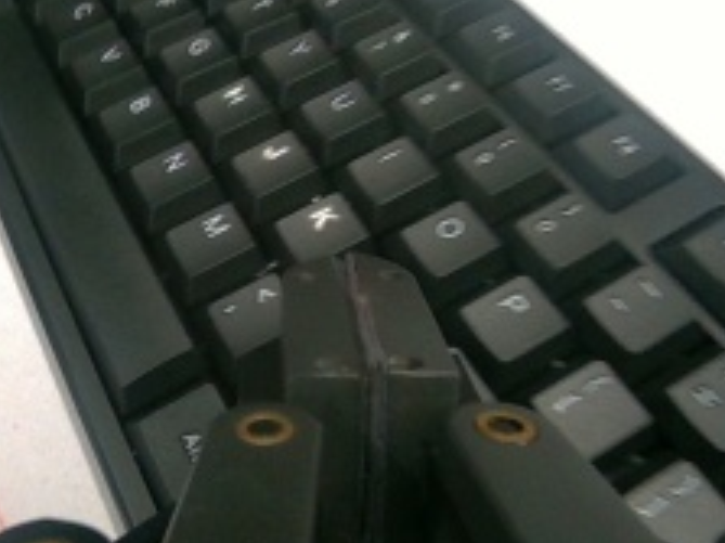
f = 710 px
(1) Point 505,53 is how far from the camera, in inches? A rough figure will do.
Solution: About 6 inches from the camera.
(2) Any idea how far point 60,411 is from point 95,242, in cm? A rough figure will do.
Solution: About 3 centimetres, straight-line.
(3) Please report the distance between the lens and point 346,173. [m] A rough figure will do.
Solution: About 0.14 metres from the camera.
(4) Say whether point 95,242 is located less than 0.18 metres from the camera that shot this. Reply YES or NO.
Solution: YES
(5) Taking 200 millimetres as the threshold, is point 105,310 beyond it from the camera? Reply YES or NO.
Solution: NO
